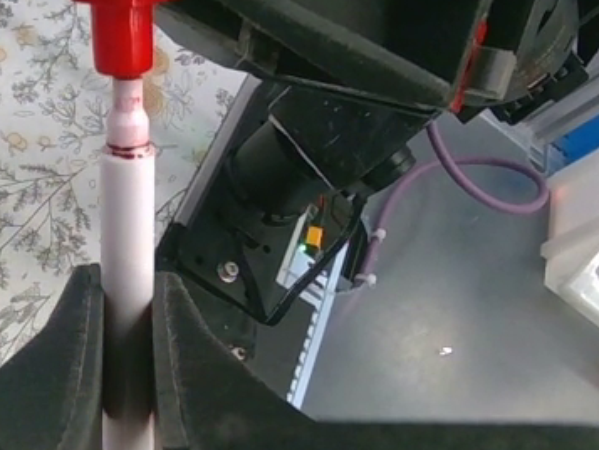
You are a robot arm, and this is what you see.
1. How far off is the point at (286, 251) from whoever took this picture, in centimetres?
52.0 cm
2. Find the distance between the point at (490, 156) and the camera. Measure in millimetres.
723 mm
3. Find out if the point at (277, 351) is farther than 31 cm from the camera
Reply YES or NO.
YES
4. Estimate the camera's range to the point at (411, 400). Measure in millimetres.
534 mm
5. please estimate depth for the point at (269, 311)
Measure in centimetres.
48.4 cm
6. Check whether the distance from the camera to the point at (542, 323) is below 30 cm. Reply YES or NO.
NO
